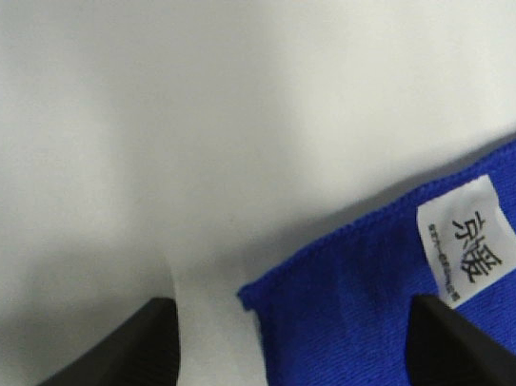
Depth to the tag, please. No need to be exact. It's 13 cm away.
